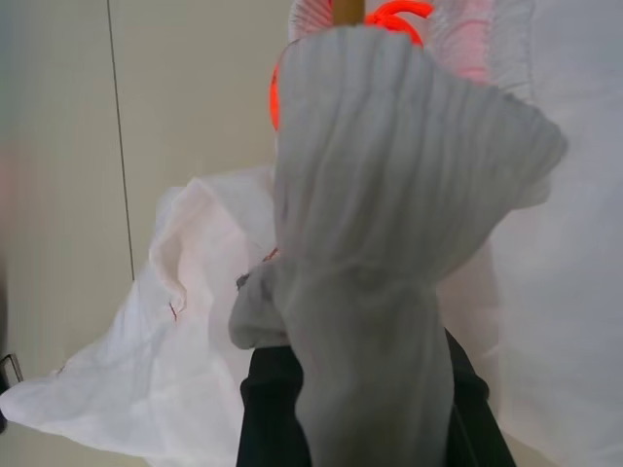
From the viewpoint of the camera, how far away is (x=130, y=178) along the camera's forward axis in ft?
0.957

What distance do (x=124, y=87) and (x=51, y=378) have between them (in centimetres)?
23.3

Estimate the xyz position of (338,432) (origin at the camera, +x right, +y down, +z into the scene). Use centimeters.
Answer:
(0.5, 3.2, 6.3)

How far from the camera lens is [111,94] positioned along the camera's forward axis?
12.91 inches

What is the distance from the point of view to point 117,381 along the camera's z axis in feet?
0.752

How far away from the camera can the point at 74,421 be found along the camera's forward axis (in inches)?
9.20

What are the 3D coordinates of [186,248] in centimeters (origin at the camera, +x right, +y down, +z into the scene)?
(-6.5, 0.6, 20.0)

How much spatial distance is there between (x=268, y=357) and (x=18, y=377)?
13.76 inches

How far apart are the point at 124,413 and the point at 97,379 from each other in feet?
0.106

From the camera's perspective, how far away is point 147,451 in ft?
0.681

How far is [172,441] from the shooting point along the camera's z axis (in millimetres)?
199

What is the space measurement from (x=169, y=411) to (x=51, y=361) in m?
0.157

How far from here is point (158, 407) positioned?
20.8 cm

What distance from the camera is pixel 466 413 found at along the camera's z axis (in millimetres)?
63

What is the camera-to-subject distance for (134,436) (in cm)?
21.5

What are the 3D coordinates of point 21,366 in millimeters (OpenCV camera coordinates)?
(-237, 106, 312)

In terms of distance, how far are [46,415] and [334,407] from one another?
0.259 metres
